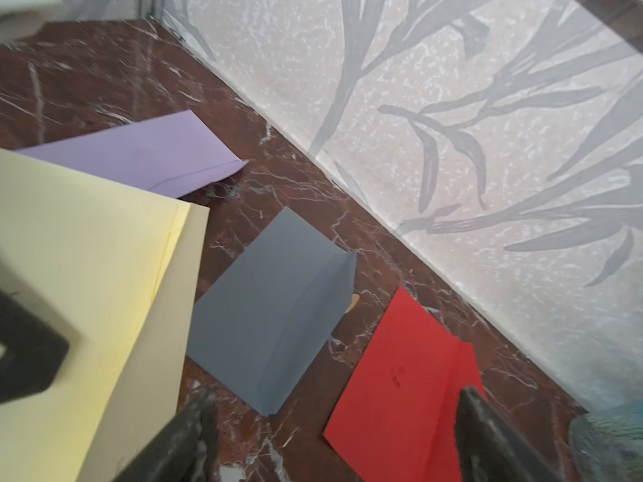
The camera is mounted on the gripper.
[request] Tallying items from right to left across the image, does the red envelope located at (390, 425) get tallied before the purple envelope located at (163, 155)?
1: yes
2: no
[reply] 1: yes
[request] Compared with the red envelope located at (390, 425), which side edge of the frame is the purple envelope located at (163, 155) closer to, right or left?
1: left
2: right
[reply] 1: left
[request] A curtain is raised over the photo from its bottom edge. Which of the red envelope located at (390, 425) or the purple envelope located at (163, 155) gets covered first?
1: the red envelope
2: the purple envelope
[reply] 1: the red envelope
